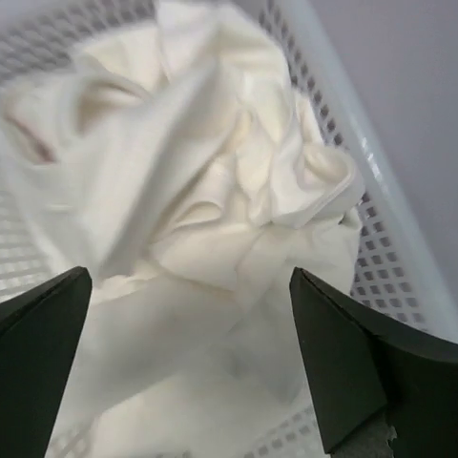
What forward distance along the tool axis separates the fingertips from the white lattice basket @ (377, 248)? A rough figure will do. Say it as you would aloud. Seven centimetres
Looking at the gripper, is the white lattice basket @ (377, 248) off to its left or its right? Right
